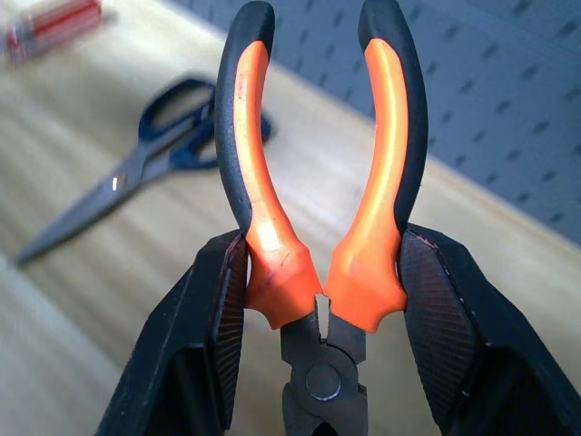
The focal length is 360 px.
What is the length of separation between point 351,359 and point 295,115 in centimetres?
22.5

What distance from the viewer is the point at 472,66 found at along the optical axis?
0.216 m

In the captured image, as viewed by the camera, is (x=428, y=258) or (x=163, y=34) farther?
(x=163, y=34)

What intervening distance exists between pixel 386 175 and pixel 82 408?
6.49 inches

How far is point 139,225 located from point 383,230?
16.7 centimetres

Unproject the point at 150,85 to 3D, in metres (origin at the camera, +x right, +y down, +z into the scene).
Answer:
(-0.106, -0.103, 0.279)

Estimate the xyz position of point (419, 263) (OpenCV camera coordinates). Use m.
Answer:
(0.031, 0.011, 0.082)

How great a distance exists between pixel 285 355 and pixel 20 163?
0.227m

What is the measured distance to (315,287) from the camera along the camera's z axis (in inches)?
3.39

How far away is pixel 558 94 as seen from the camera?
0.651ft

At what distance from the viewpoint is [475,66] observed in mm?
215

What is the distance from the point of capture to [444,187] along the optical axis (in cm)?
25.7

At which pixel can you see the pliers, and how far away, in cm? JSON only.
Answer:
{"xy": [270, 231], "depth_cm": 8.8}

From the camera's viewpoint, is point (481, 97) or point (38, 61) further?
point (38, 61)

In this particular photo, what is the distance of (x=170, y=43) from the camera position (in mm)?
313

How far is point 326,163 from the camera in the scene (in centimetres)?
25.4

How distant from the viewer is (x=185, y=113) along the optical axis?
259 millimetres

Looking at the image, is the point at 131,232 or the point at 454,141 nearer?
the point at 131,232
